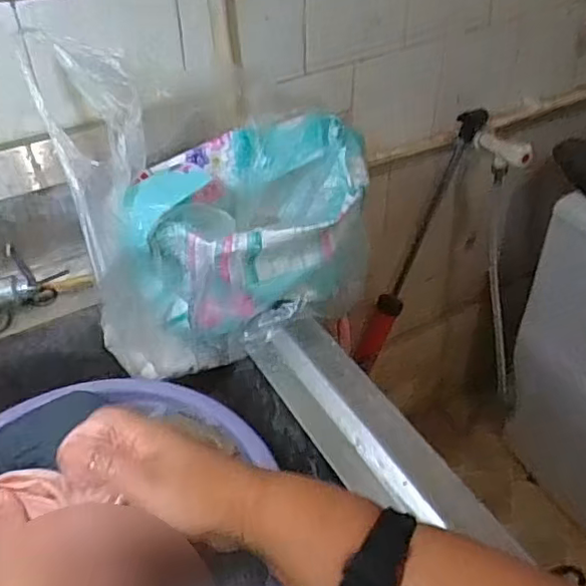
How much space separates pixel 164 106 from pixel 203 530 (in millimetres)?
398

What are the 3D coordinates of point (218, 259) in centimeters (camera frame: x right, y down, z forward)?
(-6.3, -2.8, 51.1)

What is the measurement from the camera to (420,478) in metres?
0.459

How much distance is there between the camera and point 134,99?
1.703 feet

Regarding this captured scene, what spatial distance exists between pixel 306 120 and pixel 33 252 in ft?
1.020

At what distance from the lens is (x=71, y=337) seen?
624mm

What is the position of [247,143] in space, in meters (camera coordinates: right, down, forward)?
(-0.044, -0.145, 0.591)

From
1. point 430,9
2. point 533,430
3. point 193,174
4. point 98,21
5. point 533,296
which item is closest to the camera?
point 193,174

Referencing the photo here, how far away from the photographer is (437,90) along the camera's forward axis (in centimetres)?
85.3

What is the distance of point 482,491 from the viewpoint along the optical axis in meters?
1.370

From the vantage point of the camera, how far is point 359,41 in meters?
0.749

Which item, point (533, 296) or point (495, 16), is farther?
point (533, 296)

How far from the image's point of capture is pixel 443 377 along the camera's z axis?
139.1 cm

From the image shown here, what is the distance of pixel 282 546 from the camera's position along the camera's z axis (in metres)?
0.345

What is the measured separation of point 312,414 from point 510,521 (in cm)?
102.6

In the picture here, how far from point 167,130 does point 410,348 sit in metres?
0.959

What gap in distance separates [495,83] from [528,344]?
480 millimetres

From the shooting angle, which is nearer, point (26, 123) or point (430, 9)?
point (26, 123)

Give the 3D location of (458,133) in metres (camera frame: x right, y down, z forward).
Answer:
(0.240, -0.231, 0.883)

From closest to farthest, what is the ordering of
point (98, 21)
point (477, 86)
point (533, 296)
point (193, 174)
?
point (193, 174) → point (98, 21) → point (477, 86) → point (533, 296)

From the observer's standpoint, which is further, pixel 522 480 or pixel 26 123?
pixel 522 480

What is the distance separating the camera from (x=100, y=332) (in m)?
0.635

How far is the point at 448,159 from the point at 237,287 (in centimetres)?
50.3
